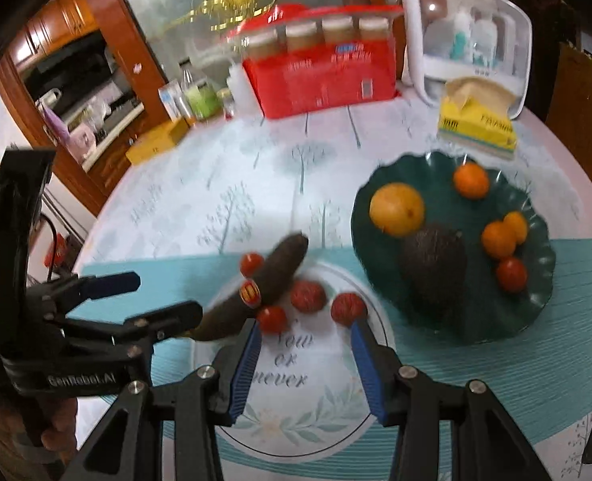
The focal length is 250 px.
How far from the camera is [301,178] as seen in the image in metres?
0.33

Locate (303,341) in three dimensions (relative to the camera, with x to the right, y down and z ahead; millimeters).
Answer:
(6, 91, 207)

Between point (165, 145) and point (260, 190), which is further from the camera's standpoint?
point (165, 145)

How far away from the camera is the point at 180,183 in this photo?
1.382 feet

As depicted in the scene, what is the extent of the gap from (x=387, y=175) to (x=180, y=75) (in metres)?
0.66

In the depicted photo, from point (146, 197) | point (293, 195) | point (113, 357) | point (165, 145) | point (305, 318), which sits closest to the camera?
point (113, 357)

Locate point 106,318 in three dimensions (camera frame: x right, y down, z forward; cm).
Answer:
(-30.2, 11.4, 28.5)

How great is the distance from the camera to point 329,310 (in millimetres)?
218

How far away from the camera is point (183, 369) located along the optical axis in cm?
21.6

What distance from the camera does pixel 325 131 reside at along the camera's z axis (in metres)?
0.39

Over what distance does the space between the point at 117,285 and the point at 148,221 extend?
0.837ft

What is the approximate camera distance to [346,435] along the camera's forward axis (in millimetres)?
149

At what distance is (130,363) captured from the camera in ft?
0.26

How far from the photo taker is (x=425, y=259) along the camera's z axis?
0.551 feet

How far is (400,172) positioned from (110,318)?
18.01 inches

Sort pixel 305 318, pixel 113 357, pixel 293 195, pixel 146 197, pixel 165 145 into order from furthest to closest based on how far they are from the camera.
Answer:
pixel 165 145, pixel 146 197, pixel 293 195, pixel 305 318, pixel 113 357

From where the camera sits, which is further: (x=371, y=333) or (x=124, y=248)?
(x=124, y=248)

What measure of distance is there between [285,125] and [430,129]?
0.27 m

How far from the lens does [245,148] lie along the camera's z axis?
16.70 inches

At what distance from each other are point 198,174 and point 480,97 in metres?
0.50

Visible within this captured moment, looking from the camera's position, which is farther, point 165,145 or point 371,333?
point 165,145

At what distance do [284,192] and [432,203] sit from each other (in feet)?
0.62

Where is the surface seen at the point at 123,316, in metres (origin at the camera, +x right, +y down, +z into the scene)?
(-0.252, 0.103, 0.278)
